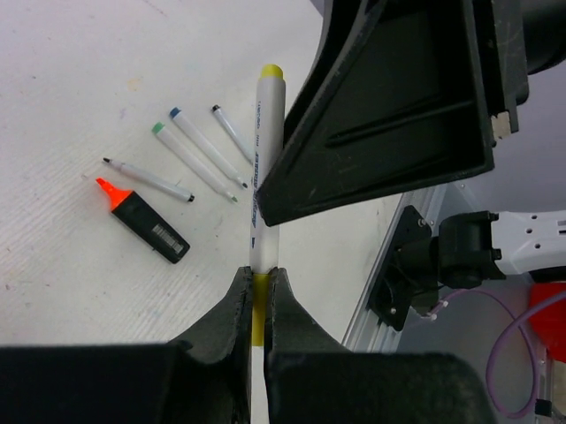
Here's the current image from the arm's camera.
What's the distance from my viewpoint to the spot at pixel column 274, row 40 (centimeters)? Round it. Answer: 48 centimeters
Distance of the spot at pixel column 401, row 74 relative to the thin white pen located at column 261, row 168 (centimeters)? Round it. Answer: 6 centimeters
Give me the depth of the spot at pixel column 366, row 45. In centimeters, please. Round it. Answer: 11 centimeters
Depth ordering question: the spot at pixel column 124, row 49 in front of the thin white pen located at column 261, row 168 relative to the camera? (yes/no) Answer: No
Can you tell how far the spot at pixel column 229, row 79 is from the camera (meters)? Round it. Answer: 0.41 meters
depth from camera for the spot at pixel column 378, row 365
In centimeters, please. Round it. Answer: 3 centimeters
